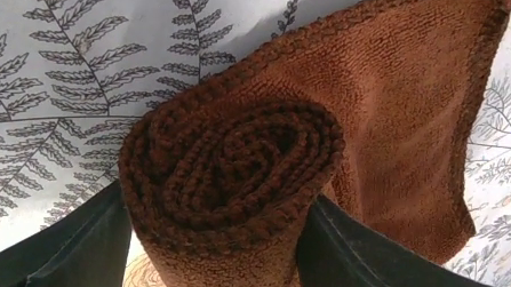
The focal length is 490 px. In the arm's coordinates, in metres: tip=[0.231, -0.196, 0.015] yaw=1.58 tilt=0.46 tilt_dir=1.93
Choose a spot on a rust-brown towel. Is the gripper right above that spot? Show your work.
Rust-brown towel: at (286, 145)
Where the gripper would land: (210, 191)
Offset right in the image ≈ 0.019 m
Offset up in the image ≈ 0.020 m
Image right, in the arm's axes = (cos(yaw), sin(yaw)) = (cos(1.58), sin(1.58)) = (-0.009, 1.000)
Image up, in the arm's axes = (-sin(yaw), cos(yaw)) = (-1.000, -0.009)
Move = offset right · image right + offset up · image up = 0.019 · (-0.009, 1.000) + 0.020 · (-1.000, -0.009) = (-0.020, 0.019) m
Target = tip + move = (0.231, -0.196) + (-0.020, 0.019) = (0.211, -0.177) m
Length of the move = √((-0.020)² + 0.019²) = 0.028 m
Lined up (within 0.02 m)? 0.028 ≥ 0.02, so no
